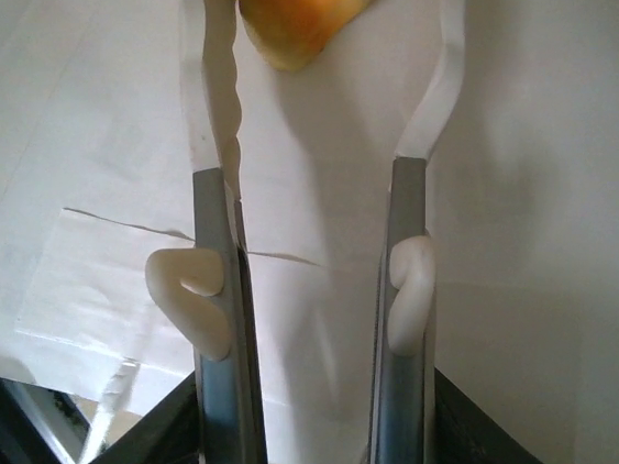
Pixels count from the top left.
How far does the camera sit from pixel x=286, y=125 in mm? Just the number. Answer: 187
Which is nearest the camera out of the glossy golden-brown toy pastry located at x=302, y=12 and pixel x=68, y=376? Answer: glossy golden-brown toy pastry located at x=302, y=12
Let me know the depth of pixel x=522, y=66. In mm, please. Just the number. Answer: 165
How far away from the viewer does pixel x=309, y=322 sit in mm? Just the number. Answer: 185
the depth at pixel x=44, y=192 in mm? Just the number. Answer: 219
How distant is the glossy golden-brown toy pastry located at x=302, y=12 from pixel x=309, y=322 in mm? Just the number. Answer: 124
